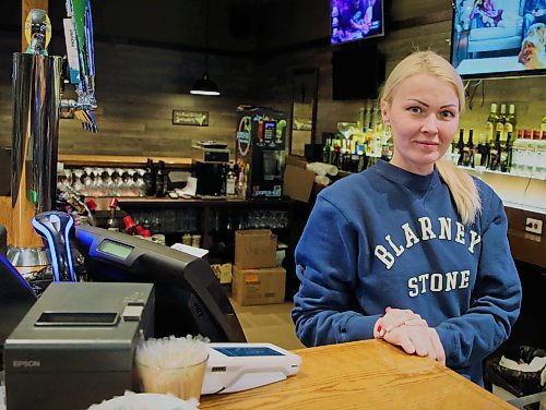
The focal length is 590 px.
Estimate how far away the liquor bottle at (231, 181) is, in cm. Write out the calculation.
Endpoints: (233, 166), (231, 195)
Actual size ≈ 30.1 cm
Apparent size = √((233 − 231)² + (195 − 166)²) = 29 px
Depth = focal length × actual size / apparent size = 590 × 30.1 / 29 = 612.4 cm
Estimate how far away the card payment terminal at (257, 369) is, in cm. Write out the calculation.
Endpoints: (206, 368), (299, 368)
Actual size ≈ 15.4 cm
Apparent size = 299 − 206 = 93 px
Depth = focal length × actual size / apparent size = 590 × 15.4 / 93 = 97.7 cm
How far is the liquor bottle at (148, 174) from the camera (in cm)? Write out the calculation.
Endpoints: (147, 158), (150, 196)
Actual size ≈ 36.6 cm
Apparent size = √((150 − 147)² + (196 − 158)²) = 38 px
Depth = focal length × actual size / apparent size = 590 × 36.6 / 38 = 568.3 cm
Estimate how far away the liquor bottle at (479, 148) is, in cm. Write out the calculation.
Endpoints: (479, 134), (478, 167)
Actual size ≈ 24.4 cm
Apparent size = √((479 − 478)² + (167 − 134)²) = 33 px
Depth = focal length × actual size / apparent size = 590 × 24.4 / 33 = 436.2 cm
